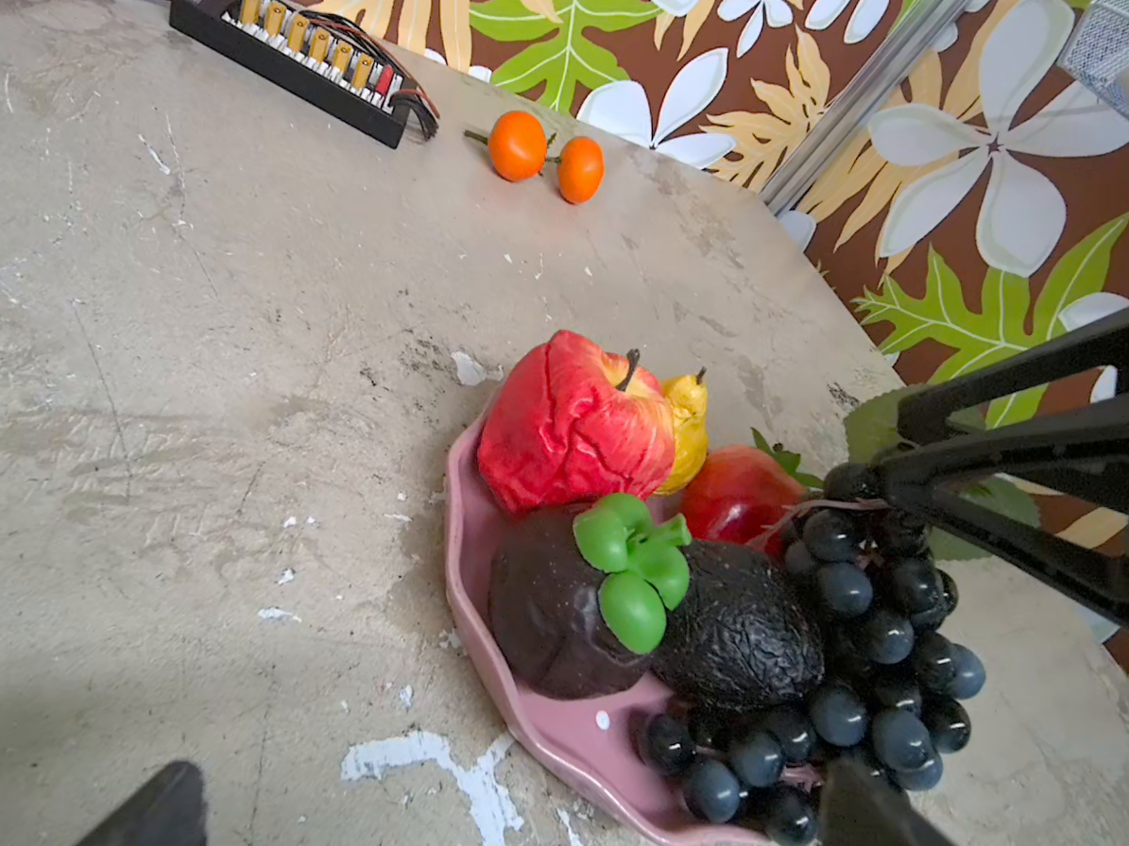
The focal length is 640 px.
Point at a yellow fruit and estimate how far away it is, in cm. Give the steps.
Pixel: (691, 403)
Edge pixels: (680, 490), (688, 375)
Apparent span = √((688 - 680)² + (490 - 375)²) = 115 px
Real span ≈ 4.9 cm
Depth = focal length · real span / apparent span = 640 · 4.9 / 115 = 27.3 cm
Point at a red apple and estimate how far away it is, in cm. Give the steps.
Pixel: (577, 438)
Edge pixels: (482, 429), (668, 405)
Apparent span = √((668 - 482)² + (429 - 405)²) = 188 px
Real span ≈ 7.0 cm
Depth = focal length · real span / apparent span = 640 · 7.0 / 188 = 23.8 cm
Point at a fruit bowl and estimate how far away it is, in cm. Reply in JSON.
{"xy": [577, 734], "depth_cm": 22.2}
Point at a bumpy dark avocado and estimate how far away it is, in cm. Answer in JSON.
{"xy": [741, 643], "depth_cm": 22.2}
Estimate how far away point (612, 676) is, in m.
0.195
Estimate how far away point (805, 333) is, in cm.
59.6
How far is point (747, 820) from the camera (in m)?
0.218
